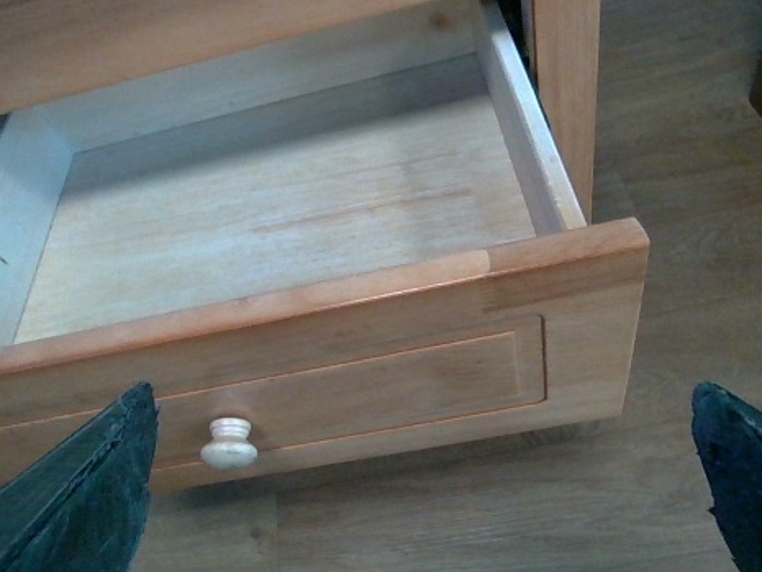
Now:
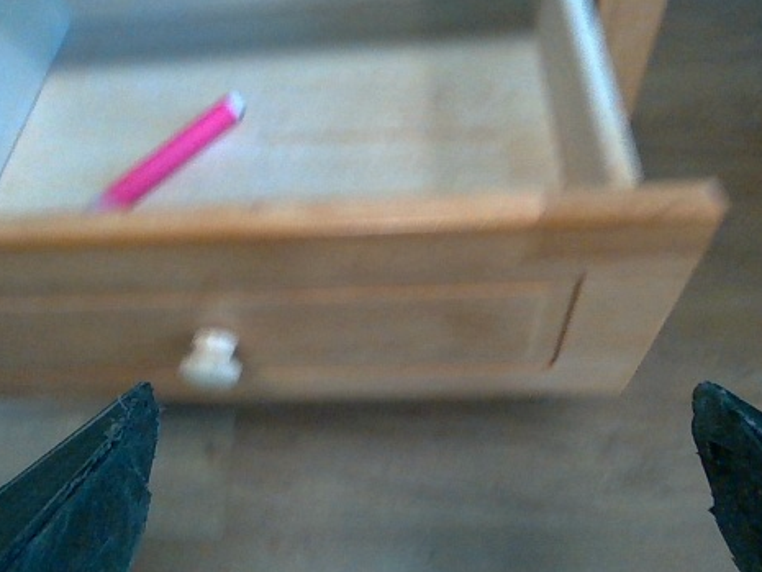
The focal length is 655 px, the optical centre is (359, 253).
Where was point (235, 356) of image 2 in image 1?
[250, 436]
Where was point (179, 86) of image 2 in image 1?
[175, 195]
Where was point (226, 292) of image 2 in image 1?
[231, 379]
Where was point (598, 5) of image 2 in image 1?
[534, 67]
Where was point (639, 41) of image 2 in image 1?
[584, 88]
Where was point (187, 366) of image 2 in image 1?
[207, 449]
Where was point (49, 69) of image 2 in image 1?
[59, 201]
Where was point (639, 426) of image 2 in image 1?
[673, 448]
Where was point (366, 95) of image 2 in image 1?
[344, 177]
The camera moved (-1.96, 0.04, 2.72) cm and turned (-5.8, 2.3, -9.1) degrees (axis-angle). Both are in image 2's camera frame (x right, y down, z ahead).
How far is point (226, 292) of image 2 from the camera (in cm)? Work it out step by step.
In image 1: (231, 379)
Lens distortion: small
Without the rotation = (231, 379) rotated by (5.8, -2.3, 9.1) degrees = (192, 289)
Parallax in x = 192 − 226 = -34 px
Pixels from centre = 192 − 359 = -167 px
Depth = (focal length × move right − pixels from centre × move ahead) ÷ parallax = (655 × (-1.96) − (-167) × 2.72) ÷ (-34) = (-1283.8 − (-454.24)) ÷ (-34) = -829.56 ÷ (-34) = 24.4 cm
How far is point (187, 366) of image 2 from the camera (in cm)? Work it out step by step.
In image 1: (207, 449)
Lens distortion: small
Without the rotation = (207, 449) rotated by (5.8, -2.3, 9.1) degrees = (159, 353)
Parallax in x = 159 − 187 = -28 px
Pixels from centre = 159 − 359 = -200 px
Depth = (focal length × move right − pixels from centre × move ahead) ÷ parallax = (655 × (-1.96) − (-200) × 2.72) ÷ (-28) = (-1283.8 − (-544)) ÷ (-28) = -739.8 ÷ (-28) = 26.4 cm
